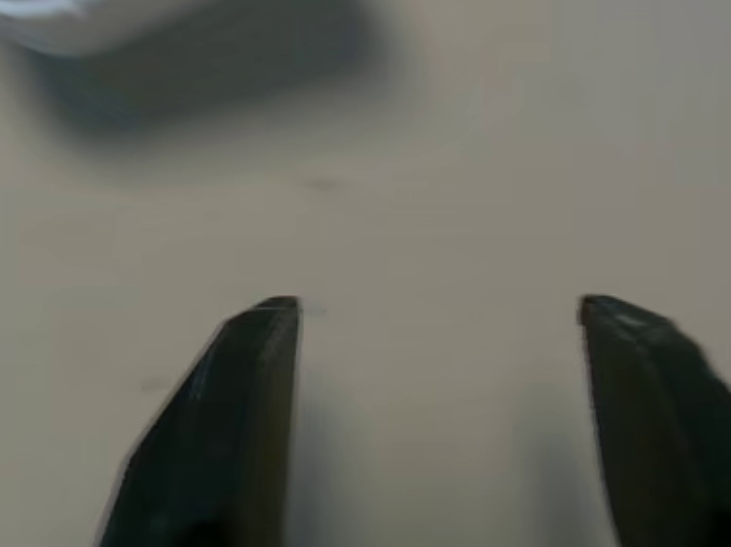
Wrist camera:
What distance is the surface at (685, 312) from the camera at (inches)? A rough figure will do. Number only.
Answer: 8
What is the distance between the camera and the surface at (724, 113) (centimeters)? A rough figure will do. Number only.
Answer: 25
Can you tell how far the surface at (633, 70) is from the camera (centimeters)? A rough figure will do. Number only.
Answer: 24
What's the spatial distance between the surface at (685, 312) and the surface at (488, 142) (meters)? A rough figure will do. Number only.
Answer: 0.07
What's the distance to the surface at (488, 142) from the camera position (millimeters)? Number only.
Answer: 222
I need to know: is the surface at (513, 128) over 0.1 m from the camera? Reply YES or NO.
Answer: YES
